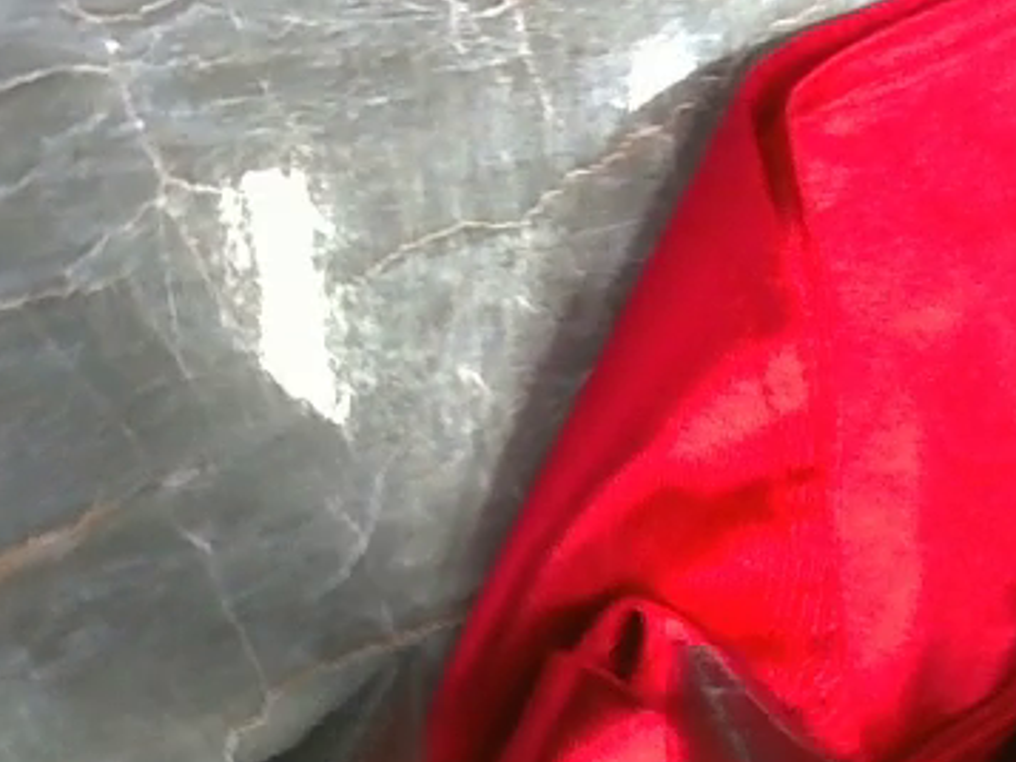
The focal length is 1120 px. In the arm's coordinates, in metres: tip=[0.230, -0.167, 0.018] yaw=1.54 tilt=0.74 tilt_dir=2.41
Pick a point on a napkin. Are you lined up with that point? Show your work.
Napkin: pixel (997, 362)
Spot straight below the gripper: (522, 658)
Offset right in the picture ~ 0.098 m
Offset up in the picture ~ 0.031 m
Picture right, in the arm's axes = (cos(yaw), sin(yaw)) = (cos(1.54), sin(1.54)) = (0.031, 1.000)
Picture up, in the arm's axes = (-sin(yaw), cos(yaw)) = (-1.000, 0.031)
Move = offset right * picture right + offset up * picture up = 0.098 * (0.031, 1.000) + 0.031 * (-1.000, 0.031) = (-0.028, 0.099) m
Goal = tip + move = (0.230, -0.167) + (-0.028, 0.099) = (0.202, -0.068) m
Length of the move = sqrt((-0.028)**2 + 0.099**2) = 0.103 m
Lined up (within 0.02 m)? 0.103 >= 0.02, so no
